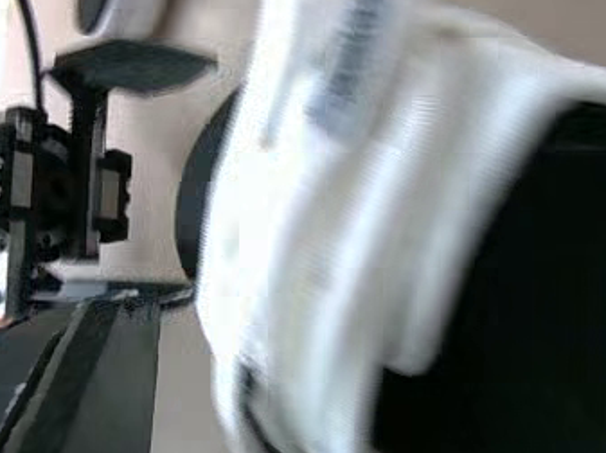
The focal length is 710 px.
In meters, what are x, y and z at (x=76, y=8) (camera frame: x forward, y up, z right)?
(0.375, 0.114, -0.119)

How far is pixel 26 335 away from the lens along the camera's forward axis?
0.255 feet

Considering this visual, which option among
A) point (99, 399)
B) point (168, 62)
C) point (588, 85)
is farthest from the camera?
point (168, 62)

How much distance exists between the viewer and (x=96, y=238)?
270mm

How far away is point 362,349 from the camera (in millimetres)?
116

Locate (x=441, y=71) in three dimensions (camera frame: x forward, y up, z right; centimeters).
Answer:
(10.9, 2.4, 2.1)

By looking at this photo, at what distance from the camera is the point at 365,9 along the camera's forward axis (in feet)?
0.369

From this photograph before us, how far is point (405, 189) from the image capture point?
110 mm

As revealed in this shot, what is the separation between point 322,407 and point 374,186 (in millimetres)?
38

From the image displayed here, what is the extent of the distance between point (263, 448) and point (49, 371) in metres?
0.073

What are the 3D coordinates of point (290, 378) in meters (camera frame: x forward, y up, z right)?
(0.125, -0.027, -0.002)

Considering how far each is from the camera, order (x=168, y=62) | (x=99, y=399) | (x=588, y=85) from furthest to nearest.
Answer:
(x=168, y=62), (x=588, y=85), (x=99, y=399)

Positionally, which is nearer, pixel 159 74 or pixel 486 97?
pixel 486 97

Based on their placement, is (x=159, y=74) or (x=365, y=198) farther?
(x=159, y=74)

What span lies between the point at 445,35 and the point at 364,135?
21 mm

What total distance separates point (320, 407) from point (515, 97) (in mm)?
59

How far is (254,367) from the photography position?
133mm

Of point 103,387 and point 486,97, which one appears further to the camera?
point 486,97

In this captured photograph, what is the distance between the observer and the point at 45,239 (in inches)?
10.15

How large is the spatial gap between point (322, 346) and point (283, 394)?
0.015 m

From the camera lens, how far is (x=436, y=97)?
109mm

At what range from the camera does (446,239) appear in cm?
11.2
